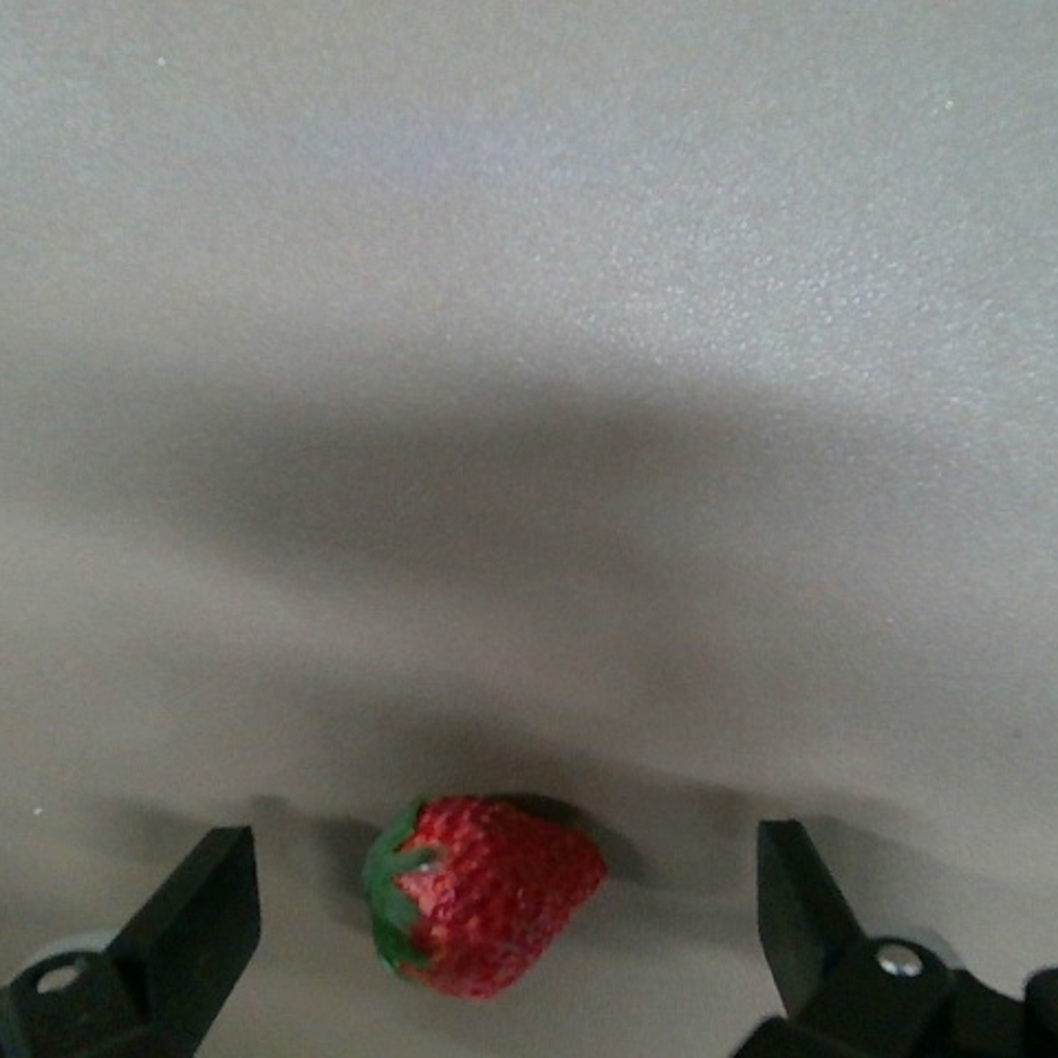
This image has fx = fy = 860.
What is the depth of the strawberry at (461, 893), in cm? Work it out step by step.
Physical size: about 3.2 cm
Endpoints: (396, 972), (528, 815)
Apparent size = sqrt((528 - 396)^2 + (972 - 815)^2) = 205 px
Distance = focal length * physical size / apparent size = 860 * 3.2 / 205 = 13.4 cm
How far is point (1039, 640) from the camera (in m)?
0.139
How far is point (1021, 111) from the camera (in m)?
0.125
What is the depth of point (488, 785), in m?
0.155
